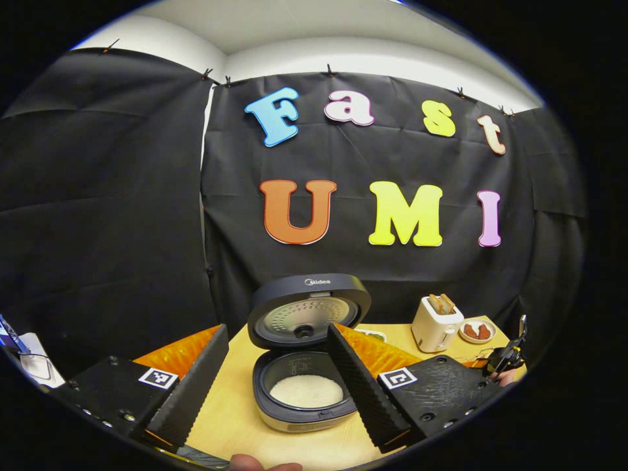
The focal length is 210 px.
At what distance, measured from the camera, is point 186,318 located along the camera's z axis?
755 mm

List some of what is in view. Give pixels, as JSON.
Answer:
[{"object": "rice cooker", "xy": [303, 399]}]

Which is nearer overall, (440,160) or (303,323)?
(303,323)

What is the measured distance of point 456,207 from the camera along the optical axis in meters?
0.774

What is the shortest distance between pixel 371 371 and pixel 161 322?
916 mm

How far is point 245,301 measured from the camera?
922mm

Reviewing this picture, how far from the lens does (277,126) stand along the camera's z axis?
829 millimetres

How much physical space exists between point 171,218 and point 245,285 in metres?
0.485

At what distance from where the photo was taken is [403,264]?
0.835 meters

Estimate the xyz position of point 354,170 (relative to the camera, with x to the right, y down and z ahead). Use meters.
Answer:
(0.178, -0.313, 0.844)

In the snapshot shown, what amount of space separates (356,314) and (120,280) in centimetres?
75.9

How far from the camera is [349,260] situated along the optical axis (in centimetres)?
86.5

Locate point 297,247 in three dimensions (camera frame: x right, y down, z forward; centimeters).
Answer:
(-6.7, 5.8, 88.2)

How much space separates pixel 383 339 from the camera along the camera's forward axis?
63.7 cm

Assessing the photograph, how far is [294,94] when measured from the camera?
790mm

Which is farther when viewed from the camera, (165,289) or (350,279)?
(165,289)

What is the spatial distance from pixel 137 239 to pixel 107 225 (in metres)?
0.138

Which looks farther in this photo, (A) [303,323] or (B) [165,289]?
(B) [165,289]
